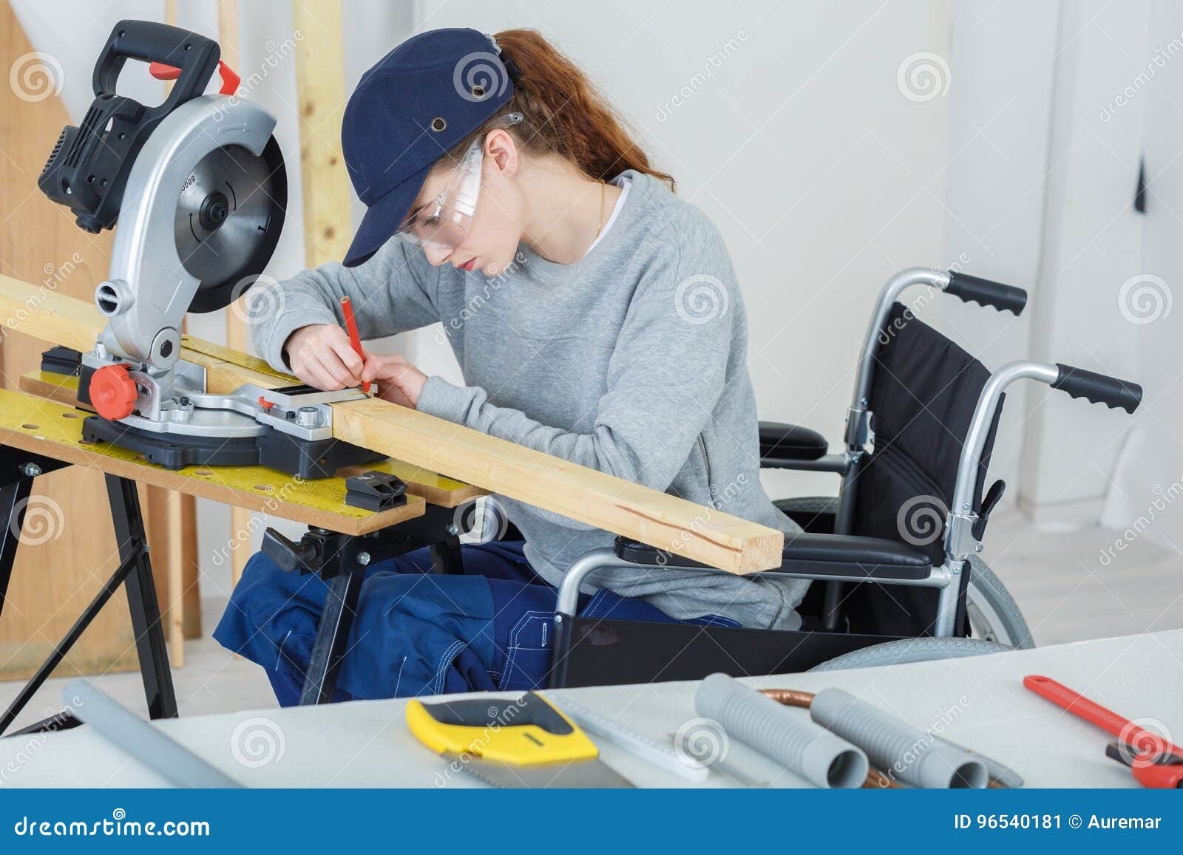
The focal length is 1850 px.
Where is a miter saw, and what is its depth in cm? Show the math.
Position in the image: (183, 261)
Edge pixels: (137, 24), (222, 460)
Size in pixels = √((222 − 137)² + (460 − 24)²) = 444 px
True size ≈ 52.5 cm
Depth = focal length × true size / size in pixels = 1850 × 52.5 / 444 = 218.8 cm
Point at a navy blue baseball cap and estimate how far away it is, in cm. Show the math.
Position in the image: (417, 122)
Edge pixels: (346, 264), (473, 29)
Size in pixels = √((473 − 346)² + (264 − 29)²) = 267 px
True size ≈ 32.2 cm
Depth = focal length × true size / size in pixels = 1850 × 32.2 / 267 = 223.1 cm
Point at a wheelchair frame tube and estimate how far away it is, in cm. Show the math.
Position in the image: (612, 561)
Edge pixels: (562, 578), (956, 593)
Size in pixels = √((956 − 562)² + (593 − 578)²) = 394 px
True size ≈ 47.7 cm
Depth = focal length × true size / size in pixels = 1850 × 47.7 / 394 = 224.0 cm
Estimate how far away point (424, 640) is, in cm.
232.1
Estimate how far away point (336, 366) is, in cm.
234.3
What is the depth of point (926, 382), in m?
2.587
